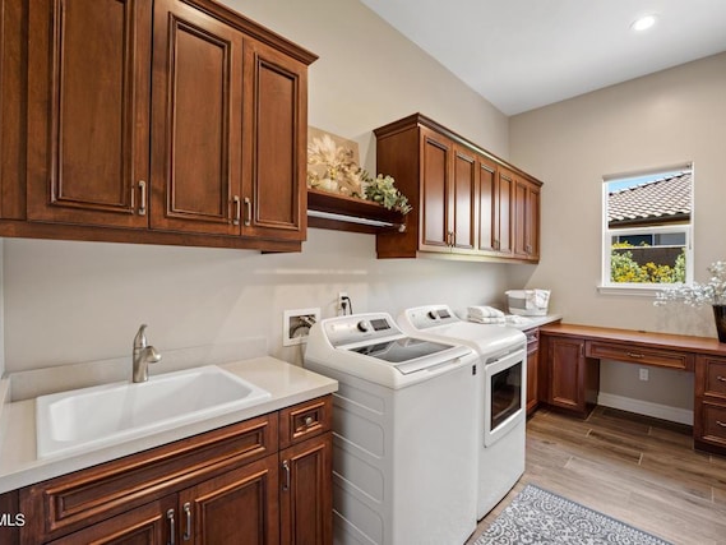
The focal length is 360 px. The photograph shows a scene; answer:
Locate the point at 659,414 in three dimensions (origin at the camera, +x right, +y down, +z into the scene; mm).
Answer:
(2808, 1342, 3287)

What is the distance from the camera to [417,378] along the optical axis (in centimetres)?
157

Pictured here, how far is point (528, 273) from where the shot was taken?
4117mm

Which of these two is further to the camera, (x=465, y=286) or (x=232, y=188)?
(x=465, y=286)

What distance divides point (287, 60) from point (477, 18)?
176cm

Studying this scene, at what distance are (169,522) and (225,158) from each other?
1261 millimetres

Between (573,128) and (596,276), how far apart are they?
161 centimetres

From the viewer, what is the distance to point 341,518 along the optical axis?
1.74 meters

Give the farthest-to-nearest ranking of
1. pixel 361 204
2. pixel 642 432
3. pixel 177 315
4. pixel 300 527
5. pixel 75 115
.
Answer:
pixel 642 432
pixel 361 204
pixel 177 315
pixel 300 527
pixel 75 115

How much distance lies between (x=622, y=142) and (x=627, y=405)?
8.60 feet

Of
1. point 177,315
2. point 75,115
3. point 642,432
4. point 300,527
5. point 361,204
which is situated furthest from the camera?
point 642,432

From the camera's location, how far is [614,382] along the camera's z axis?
11.7 feet

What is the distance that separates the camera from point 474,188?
9.47 feet

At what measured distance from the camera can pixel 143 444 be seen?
3.46 feet

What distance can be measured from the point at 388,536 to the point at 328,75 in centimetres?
250

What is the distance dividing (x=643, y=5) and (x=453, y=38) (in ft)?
4.27

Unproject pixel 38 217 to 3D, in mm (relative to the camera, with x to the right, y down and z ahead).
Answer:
(-951, -161, 1107)

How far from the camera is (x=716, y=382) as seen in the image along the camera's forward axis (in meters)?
2.58

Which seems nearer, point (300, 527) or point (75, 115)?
point (75, 115)

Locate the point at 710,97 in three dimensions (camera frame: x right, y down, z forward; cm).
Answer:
(304, -153, 302)

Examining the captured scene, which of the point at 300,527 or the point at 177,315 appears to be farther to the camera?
the point at 177,315

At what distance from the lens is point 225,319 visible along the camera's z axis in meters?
1.84

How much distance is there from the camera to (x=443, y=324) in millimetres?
2680
